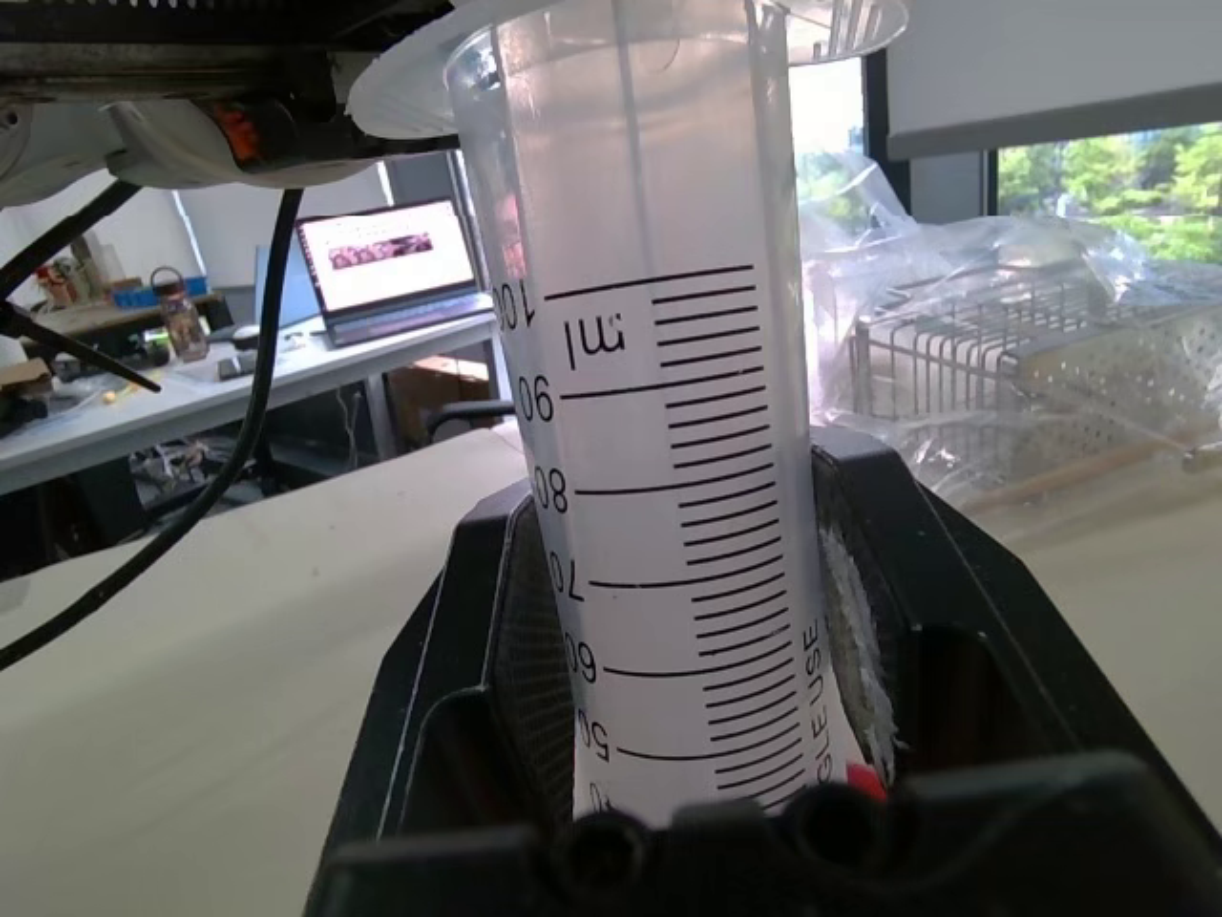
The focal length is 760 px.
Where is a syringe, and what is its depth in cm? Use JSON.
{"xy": [625, 125], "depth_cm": 7.0}
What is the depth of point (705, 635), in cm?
8.0
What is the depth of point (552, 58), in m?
0.070
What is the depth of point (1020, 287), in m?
0.345
